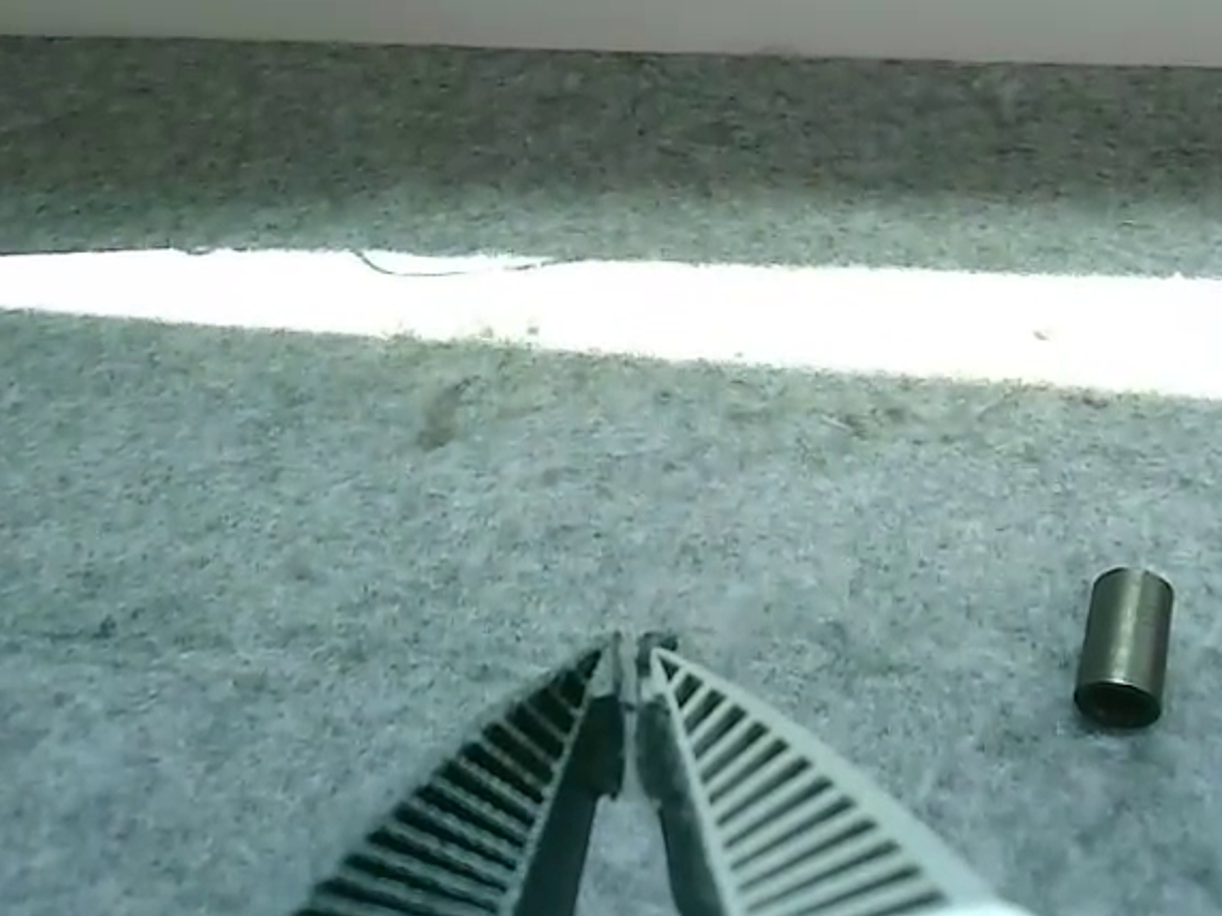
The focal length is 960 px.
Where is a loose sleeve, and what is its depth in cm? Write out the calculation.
Location: (1124, 647)
Edges: (1115, 729), (1132, 569)
Size in the image = √((1132 − 1115)² + (729 − 569)²) = 161 px
Actual size ≈ 3.8 cm
Distance = focal length × actual size / size in the image = 960 × 3.8 / 161 = 22.7 cm
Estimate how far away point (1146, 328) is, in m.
0.31
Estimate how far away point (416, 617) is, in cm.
23.4
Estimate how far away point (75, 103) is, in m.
0.38
